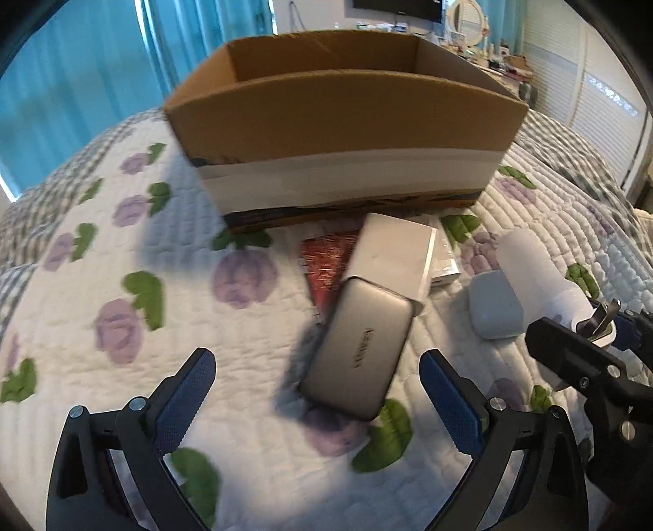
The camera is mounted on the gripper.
Prompt: Tell me how far it is between the surface at <167, 463> and the surface at <479, 454>.
A: 14.9 cm B: 31.0 cm C: 10.3 cm D: 21.5 cm
Response: A

Prompt: Measure how far the surface at <314, 322> and the surface at <380, 437> are from each other.
A: 8.2 cm B: 15.6 cm
Response: A

Prompt: What is the direct line distance between the surface at <275, 303> and the surface at <422, 301>?
A: 2.1 cm B: 9.0 cm C: 4.3 cm D: 1.0 cm
Response: B

Prompt: Estimate how far from the lens the surface at <380, 437> is.
A: 33.5 cm B: 19.9 cm C: 11.8 cm
Response: C

Prompt: Give the depth of the surface at <422, 301> relative to the camera.
A: 8.9 cm B: 12.7 cm C: 6.2 cm
Response: B

Prompt: Given the surface at <314, 322> and the surface at <479, 454>, return the one closer to the camera.
A: the surface at <314, 322> B: the surface at <479, 454>
Response: B

Prompt: please estimate depth for the surface at <167, 463>
A: 20.3 cm B: 4.4 cm C: 43.8 cm D: 9.4 cm
Response: D

Prompt: Identify whichever of the surface at <176, 420> and the surface at <275, 303> lies farther from the camera.
A: the surface at <275, 303> B: the surface at <176, 420>
Response: A

